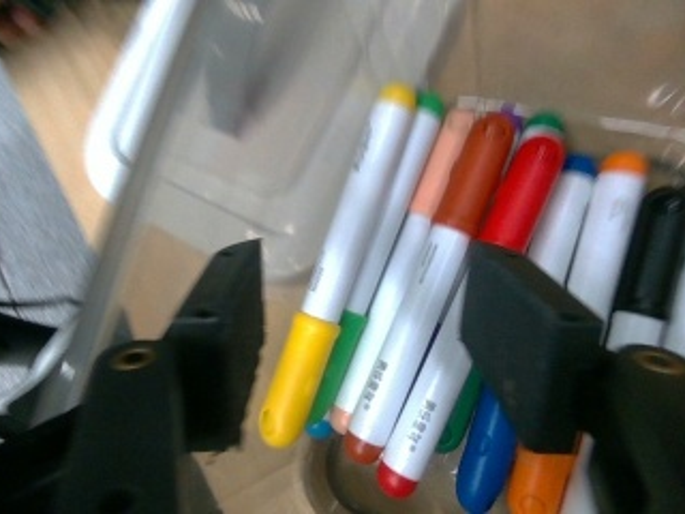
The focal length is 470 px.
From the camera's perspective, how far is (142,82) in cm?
26.0

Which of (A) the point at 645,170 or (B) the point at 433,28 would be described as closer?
(A) the point at 645,170

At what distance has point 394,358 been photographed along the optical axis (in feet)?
0.561

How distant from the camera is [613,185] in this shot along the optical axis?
0.170 meters

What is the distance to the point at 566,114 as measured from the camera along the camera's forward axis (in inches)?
7.70

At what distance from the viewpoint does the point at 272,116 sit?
0.227 m

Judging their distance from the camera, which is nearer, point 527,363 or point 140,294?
point 527,363

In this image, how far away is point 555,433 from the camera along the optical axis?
0.255ft

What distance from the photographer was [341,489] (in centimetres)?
19.8

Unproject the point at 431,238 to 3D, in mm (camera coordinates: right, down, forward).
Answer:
(33, -7, 178)

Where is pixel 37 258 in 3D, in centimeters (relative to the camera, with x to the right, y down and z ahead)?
(-75.5, 0.3, 110.5)

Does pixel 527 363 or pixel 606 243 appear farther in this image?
pixel 606 243

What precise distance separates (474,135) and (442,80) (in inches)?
1.91

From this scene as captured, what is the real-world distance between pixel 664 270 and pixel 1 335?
52.4 centimetres

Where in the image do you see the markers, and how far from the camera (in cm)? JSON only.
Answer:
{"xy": [422, 322], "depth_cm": 17.1}

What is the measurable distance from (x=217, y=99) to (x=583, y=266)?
176 millimetres

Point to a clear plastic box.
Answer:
(219, 138)

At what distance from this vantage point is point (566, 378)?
7.4 centimetres

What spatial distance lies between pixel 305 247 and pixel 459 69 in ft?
0.347
